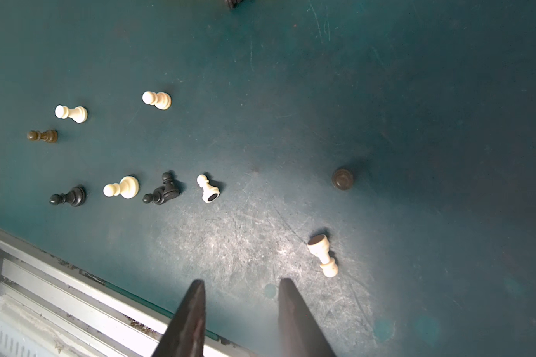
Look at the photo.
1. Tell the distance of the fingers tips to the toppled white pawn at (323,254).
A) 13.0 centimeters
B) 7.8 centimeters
A
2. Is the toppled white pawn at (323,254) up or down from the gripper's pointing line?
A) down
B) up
A
